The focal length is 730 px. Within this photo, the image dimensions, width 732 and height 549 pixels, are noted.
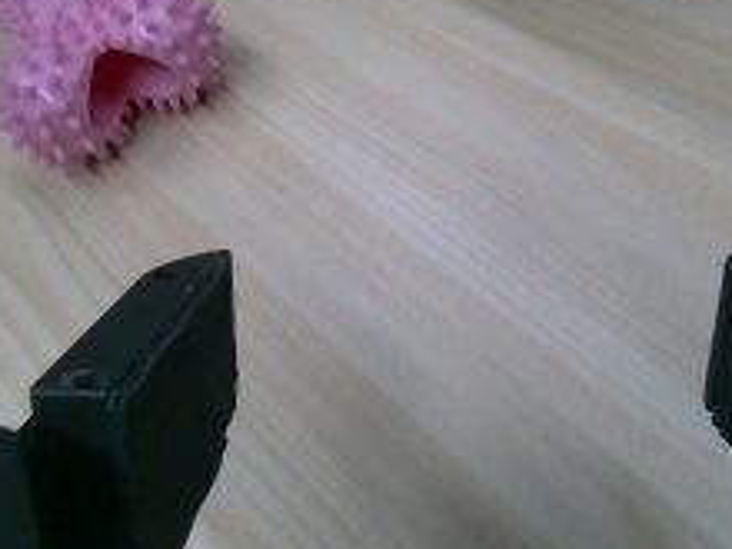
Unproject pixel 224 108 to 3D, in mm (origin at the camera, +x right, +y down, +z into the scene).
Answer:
(-37, -44, 190)

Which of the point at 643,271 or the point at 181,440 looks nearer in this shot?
the point at 181,440

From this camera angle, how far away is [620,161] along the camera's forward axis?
0.160 metres

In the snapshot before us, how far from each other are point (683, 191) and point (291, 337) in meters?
0.090

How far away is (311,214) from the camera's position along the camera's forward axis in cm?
16.7

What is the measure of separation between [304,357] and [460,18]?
0.103 m

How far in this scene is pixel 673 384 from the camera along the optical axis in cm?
13.3

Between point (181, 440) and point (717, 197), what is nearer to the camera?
point (181, 440)

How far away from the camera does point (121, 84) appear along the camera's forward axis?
183 millimetres

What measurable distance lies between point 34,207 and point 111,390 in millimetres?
134

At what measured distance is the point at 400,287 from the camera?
15.4 centimetres

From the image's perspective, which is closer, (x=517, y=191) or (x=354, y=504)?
(x=354, y=504)

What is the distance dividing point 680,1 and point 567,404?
0.375ft

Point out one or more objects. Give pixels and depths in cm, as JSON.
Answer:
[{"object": "bone toy", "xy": [54, 1], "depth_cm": 17.9}]

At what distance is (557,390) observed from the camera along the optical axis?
13.7 centimetres

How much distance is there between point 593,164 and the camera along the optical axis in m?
0.161

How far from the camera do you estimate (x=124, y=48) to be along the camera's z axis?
17.1 centimetres

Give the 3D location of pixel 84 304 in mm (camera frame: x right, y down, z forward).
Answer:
(-63, 7, 166)
